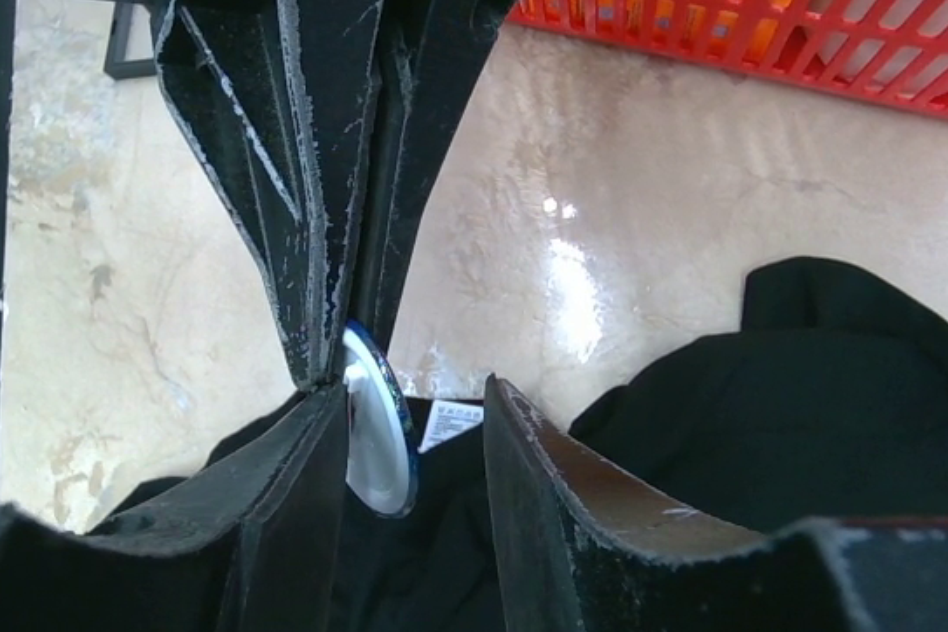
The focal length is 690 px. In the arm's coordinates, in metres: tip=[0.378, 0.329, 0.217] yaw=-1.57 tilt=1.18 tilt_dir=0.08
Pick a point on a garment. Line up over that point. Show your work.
Garment: at (824, 409)
Spot straight below the gripper: (410, 393)
Gap right in the picture ≈ 0.145 m
Gap up in the picture ≈ 0.018 m (measured in the arm's xy plane; from this camera angle, the point appears below the landing spot)
Picture right, in the arm's axes = (cos(yaw), sin(yaw)) = (cos(-1.57), sin(-1.57)) = (0.001, -1.000)
Picture up, in the arm's axes = (-sin(yaw), cos(yaw)) = (1.000, 0.001)
Move = gap right × picture right + gap up × picture up = 0.145 × (0.001, -1.000) + 0.018 × (1.000, 0.001) = (0.018, -0.145) m
New position = tip + move = (0.378, 0.329) + (0.018, -0.145) = (0.396, 0.184) m
Length of the move = √(0.018² + (-0.145)²) = 0.146 m
Lined up before moving (within 0.02 m)? 0.146 ≥ 0.02, so no
